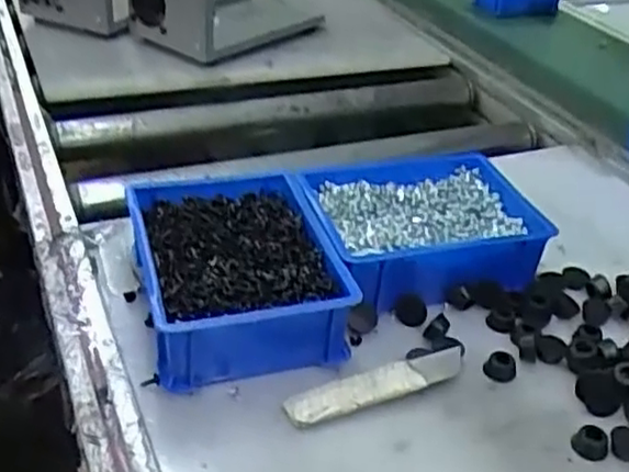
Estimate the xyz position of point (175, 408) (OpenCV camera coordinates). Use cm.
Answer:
(-9.7, 12.0, 52.7)

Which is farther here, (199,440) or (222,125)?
(222,125)

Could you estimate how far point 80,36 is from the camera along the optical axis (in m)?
1.027

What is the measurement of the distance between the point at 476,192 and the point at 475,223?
36mm

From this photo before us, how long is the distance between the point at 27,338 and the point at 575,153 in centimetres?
100.9

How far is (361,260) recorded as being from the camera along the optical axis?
576 millimetres

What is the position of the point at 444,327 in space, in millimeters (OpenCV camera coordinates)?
(102, 73, 591)

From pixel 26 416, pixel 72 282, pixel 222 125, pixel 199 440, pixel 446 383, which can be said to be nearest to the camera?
pixel 199 440

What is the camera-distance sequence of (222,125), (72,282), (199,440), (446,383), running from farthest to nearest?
(222,125)
(72,282)
(446,383)
(199,440)

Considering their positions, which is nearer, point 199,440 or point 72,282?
point 199,440

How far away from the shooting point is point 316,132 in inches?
38.15

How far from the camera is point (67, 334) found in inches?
22.74

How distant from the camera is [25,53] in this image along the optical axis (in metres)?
0.990

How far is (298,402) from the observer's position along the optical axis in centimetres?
52.3

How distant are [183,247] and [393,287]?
0.565ft

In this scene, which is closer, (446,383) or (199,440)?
(199,440)

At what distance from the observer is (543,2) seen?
1.350 metres

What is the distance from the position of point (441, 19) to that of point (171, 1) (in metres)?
0.447

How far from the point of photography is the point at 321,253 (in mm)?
584

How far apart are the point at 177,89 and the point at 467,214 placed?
1.441 feet

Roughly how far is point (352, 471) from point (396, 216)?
0.257m

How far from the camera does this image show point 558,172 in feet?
2.923

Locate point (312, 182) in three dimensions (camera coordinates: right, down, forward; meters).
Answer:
(-0.002, -0.048, 0.684)
